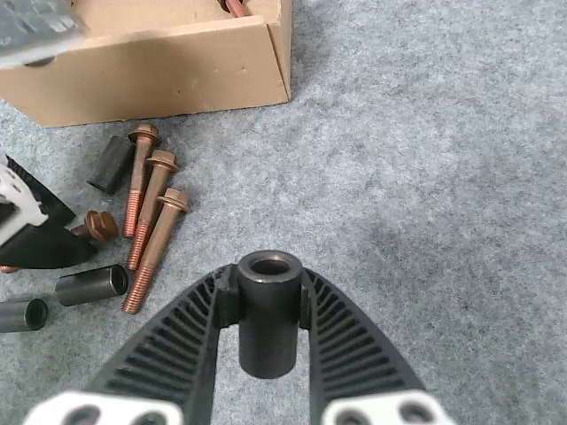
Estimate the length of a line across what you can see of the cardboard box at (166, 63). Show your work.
Actual size ≈ 13.7 cm
Edge pixels: (50, 63), (289, 63)
Size in the image = 289 − 50 = 239 px
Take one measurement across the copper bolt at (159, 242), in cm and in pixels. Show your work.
Actual size ≈ 7.3 cm
Edge pixels: (137, 312), (177, 190)
Size in the image = √((177 − 137)² + (312 − 190)²) = 128 px
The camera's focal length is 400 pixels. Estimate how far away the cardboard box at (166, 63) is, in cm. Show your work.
Depth = focal length × actual size / size in the image = 400 × 13.7 / 239 = 22.9 cm
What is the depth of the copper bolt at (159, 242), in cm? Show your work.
Depth = focal length × actual size / size in the image = 400 × 7.3 / 128 = 22.8 cm
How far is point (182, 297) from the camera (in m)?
0.110
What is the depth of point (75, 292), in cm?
22.2
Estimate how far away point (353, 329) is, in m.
0.099
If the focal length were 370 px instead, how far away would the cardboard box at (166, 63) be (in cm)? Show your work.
Depth = focal length × actual size / size in the image = 370 × 13.7 / 239 = 21.2 cm
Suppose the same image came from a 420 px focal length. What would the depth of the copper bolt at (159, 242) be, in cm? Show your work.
Depth = focal length × actual size / size in the image = 420 × 7.3 / 128 = 24.0 cm
